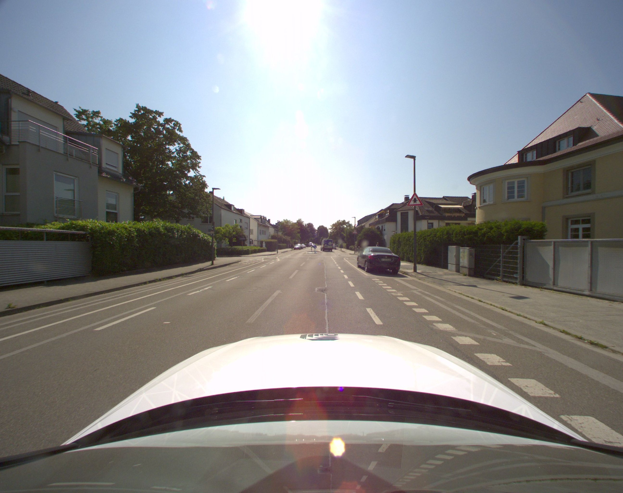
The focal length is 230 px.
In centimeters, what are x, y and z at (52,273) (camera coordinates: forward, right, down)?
(914, -1031, 110)

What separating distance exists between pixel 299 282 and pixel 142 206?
28.1m

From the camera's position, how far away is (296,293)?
7124 mm

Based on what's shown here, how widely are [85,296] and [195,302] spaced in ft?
14.9

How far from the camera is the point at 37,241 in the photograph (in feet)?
28.4

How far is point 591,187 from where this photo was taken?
14.0 metres

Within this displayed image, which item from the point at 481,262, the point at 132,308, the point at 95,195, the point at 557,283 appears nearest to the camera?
the point at 132,308

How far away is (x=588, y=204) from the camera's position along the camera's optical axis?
1416 centimetres

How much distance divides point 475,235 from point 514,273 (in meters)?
2.46

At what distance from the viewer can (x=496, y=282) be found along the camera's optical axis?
953cm

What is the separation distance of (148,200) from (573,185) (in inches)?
1371

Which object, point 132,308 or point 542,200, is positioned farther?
point 542,200

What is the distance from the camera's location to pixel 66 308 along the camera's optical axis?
570 cm

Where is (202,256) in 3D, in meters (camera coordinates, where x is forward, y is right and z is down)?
(20.02, -9.76, 0.97)

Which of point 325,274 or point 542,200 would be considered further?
point 542,200

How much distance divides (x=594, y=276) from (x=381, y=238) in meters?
37.6

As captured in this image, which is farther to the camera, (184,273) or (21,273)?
(184,273)

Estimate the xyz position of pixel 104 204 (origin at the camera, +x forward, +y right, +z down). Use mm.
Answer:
(16425, -14920, -2800)

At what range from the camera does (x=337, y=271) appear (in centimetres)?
1271

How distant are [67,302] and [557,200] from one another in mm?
25526

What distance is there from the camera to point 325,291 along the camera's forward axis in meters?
7.36

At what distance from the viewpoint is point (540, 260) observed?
8365 millimetres

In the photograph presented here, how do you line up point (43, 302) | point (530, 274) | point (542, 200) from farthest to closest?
point (542, 200), point (530, 274), point (43, 302)
